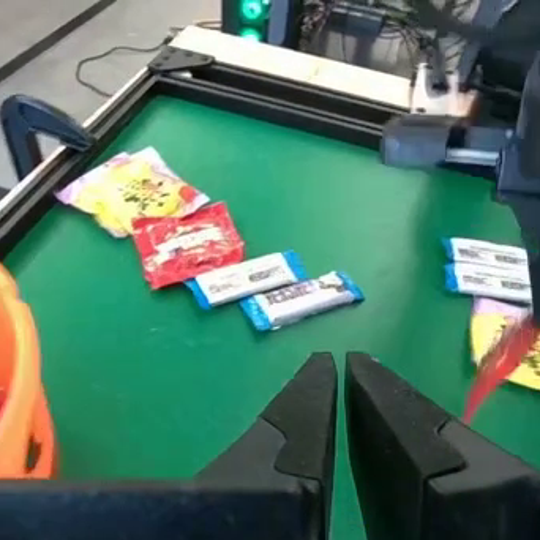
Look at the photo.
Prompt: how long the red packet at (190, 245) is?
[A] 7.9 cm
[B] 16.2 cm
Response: A

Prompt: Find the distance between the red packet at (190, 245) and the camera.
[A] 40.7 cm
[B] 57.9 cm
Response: A

